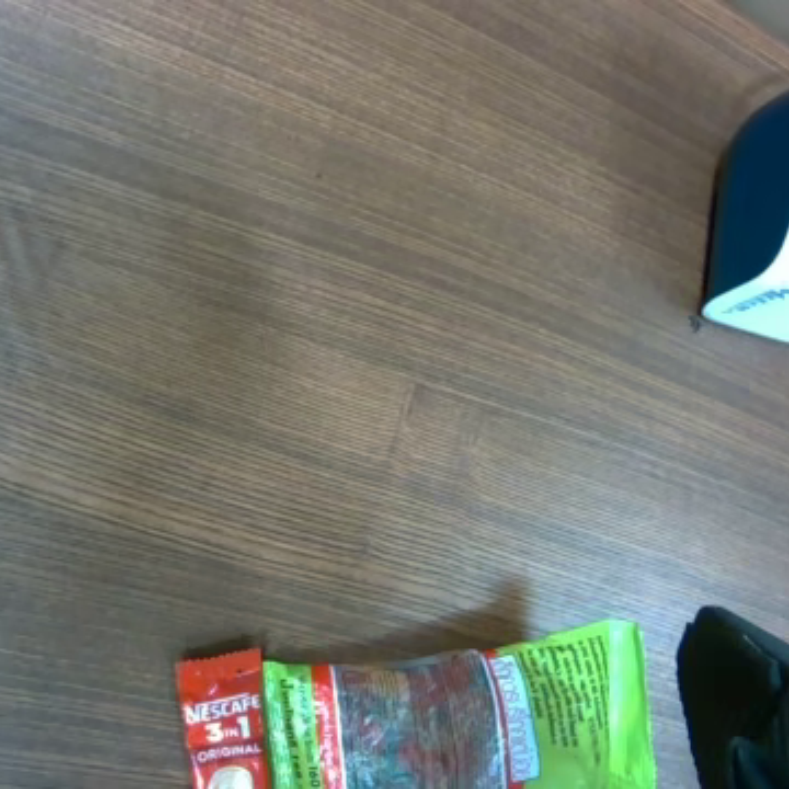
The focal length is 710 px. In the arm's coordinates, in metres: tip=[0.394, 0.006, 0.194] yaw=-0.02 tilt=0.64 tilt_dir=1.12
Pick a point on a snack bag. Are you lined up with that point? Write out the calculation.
Snack bag: pixel (520, 715)
Where the gripper would land, going straight down: (176, 534)
Offset right in the picture ~ 0.135 m
Offset up in the picture ~ -0.071 m
Picture right, in the arm's axes = (cos(yaw), sin(yaw)) = (cos(-0.02), sin(-0.02)) = (1.000, -0.020)
Picture up, in the arm's axes = (-sin(yaw), cos(yaw)) = (0.020, 1.000)
Move = offset right * picture right + offset up * picture up = 0.135 * (1.000, -0.020) + (-0.071) * (0.020, 1.000) = (0.134, -0.074) m
Goal = tip + move = (0.394, 0.006) + (0.134, -0.074) = (0.528, -0.068) m
Distance to move = sqrt(0.134**2 + (-0.074)**2) = 0.153 m
Lined up (within 0.02 m)? 0.153 >= 0.02, so no
